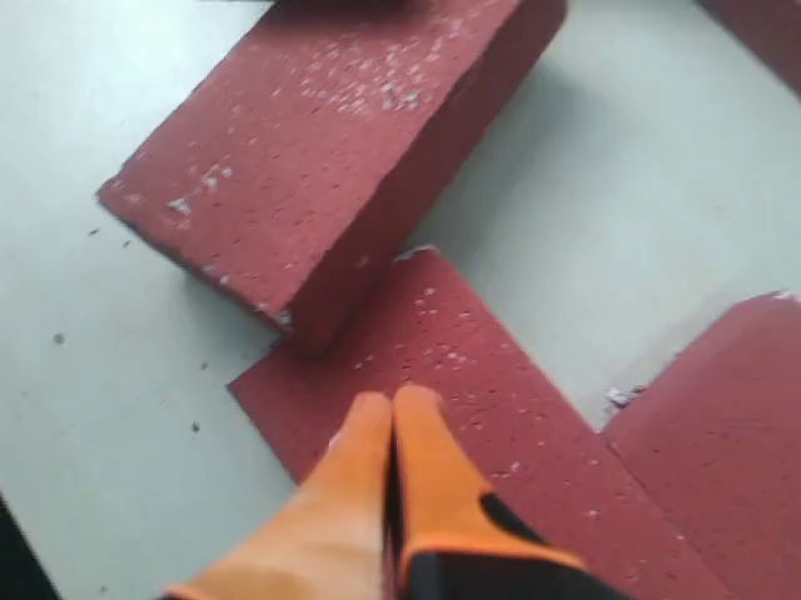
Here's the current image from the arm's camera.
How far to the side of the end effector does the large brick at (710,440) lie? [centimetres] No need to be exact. right by 14 centimetres
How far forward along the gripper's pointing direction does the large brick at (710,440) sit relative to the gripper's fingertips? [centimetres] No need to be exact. about 13 centimetres
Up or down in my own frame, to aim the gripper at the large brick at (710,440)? down
